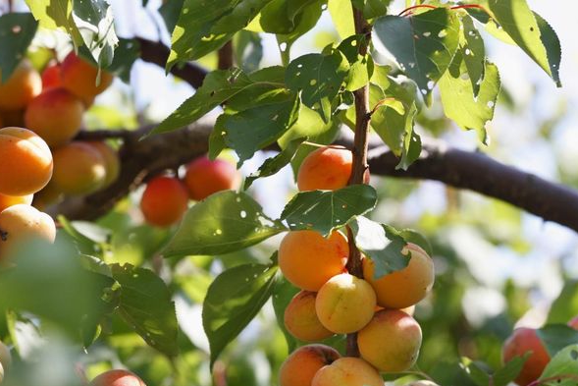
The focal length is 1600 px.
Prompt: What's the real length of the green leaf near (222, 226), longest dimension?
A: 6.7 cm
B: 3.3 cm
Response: A: 6.7 cm

